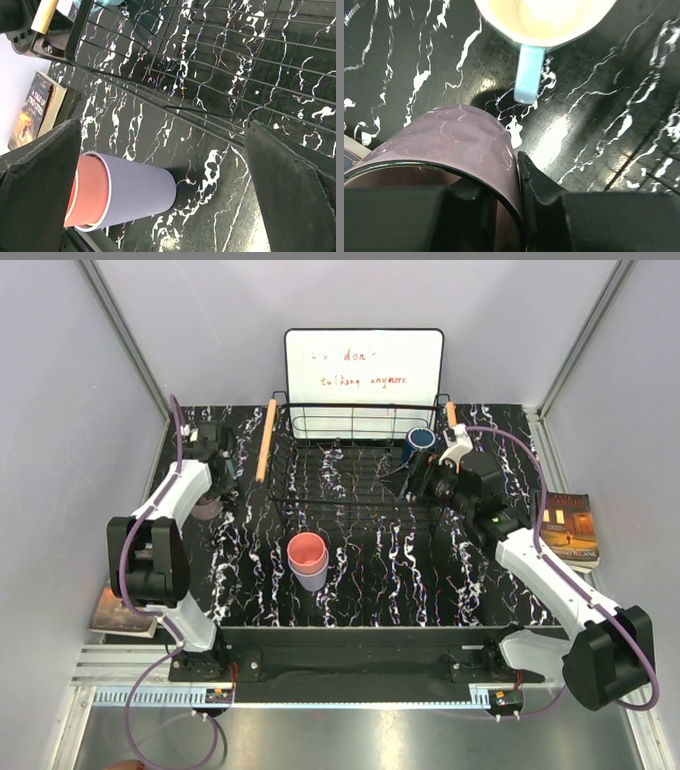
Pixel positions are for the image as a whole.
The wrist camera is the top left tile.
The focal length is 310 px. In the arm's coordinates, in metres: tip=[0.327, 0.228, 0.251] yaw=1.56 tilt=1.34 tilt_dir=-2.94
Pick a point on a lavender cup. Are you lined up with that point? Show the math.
Lavender cup: at (145, 189)
Spot straight below the gripper: (313, 171)
Error right in the picture ≈ -0.176 m
Error up in the picture ≈ -0.012 m
Picture right, in the arm's axes = (cos(yaw), sin(yaw)) = (cos(1.56), sin(1.56)) = (0.011, 1.000)
Picture up, in the arm's axes = (-sin(yaw), cos(yaw)) = (-1.000, 0.011)
Move = error right × picture right + error up × picture up = -0.176 × (0.011, 1.000) + (-0.012) × (-1.000, 0.011) = (0.010, -0.176) m
Target = tip + move = (0.327, 0.228) + (0.010, -0.176) = (0.337, 0.052) m
Distance to move = √(0.010² + (-0.176)²) = 0.176 m
Lined up (within 0.02 m)? 0.176 ≥ 0.02, so no
